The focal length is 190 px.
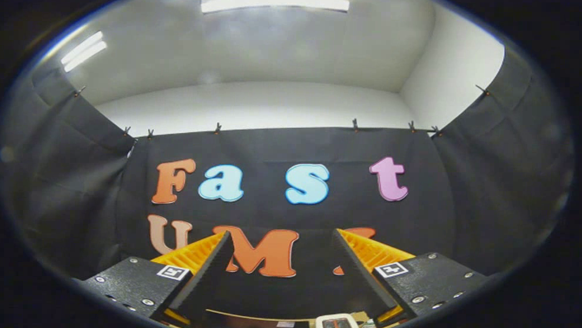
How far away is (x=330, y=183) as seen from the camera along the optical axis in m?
0.931

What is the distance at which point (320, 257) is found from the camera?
75.2 centimetres

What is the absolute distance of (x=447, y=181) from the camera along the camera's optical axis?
2.842 ft

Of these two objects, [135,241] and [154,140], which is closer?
[135,241]

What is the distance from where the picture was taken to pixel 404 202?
2.802 ft

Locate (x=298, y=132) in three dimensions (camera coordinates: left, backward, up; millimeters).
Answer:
(-48, -1118, 212)

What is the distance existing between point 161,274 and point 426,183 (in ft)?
3.832

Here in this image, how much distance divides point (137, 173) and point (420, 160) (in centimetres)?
185.5

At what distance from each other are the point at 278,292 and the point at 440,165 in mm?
1191

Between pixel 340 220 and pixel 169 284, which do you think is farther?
pixel 340 220

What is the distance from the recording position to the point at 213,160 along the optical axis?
1066mm

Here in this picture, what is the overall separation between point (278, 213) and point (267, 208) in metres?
0.060

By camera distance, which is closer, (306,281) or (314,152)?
(306,281)

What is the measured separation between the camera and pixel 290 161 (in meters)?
1.009

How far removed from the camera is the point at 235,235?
32.43 inches

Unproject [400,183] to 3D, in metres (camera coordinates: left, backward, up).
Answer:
(-0.585, -0.905, -0.114)

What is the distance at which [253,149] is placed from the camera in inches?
42.22

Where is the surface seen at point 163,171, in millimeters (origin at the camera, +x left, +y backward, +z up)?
(816, -1046, -57)

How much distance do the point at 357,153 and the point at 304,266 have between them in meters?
0.712

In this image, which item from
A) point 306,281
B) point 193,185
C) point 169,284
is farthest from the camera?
point 193,185

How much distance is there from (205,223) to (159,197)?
0.393 meters

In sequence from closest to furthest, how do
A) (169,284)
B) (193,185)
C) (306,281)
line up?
1. (169,284)
2. (306,281)
3. (193,185)

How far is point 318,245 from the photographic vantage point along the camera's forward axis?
78.0 centimetres
